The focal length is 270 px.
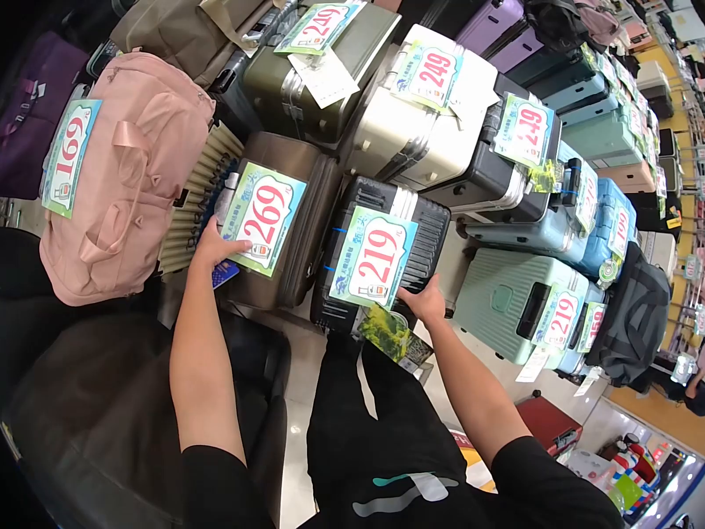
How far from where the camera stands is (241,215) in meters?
0.53

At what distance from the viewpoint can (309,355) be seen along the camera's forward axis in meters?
1.17

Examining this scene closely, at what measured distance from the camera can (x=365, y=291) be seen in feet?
1.93

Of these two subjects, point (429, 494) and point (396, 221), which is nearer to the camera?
point (429, 494)

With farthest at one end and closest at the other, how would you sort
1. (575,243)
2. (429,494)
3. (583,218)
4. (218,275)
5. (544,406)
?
(544,406)
(575,243)
(583,218)
(218,275)
(429,494)

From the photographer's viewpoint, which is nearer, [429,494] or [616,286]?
[429,494]

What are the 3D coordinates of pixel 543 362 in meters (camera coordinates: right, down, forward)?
(0.634, 0.335, 0.703)

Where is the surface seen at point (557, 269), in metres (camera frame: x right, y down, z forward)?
(0.641, 0.016, 0.676)

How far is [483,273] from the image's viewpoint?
3.431 feet

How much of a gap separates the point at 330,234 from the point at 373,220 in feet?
0.43

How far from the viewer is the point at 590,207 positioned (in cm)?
58.9

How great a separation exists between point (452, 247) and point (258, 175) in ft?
3.19

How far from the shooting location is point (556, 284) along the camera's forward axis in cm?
67.3

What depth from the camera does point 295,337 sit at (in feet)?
3.85

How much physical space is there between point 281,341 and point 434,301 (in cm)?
80.7

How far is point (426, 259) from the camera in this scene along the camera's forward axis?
628 millimetres

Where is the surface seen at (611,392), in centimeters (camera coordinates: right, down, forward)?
(238.5, 123.1, 143.3)

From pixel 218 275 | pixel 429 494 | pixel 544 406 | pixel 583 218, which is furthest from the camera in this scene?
pixel 544 406

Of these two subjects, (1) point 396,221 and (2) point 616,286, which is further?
(2) point 616,286

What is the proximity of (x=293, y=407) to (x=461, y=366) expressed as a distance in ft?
3.58

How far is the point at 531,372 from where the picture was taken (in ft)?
2.30

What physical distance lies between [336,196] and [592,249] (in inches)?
34.53

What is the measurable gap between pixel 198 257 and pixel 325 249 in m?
0.32
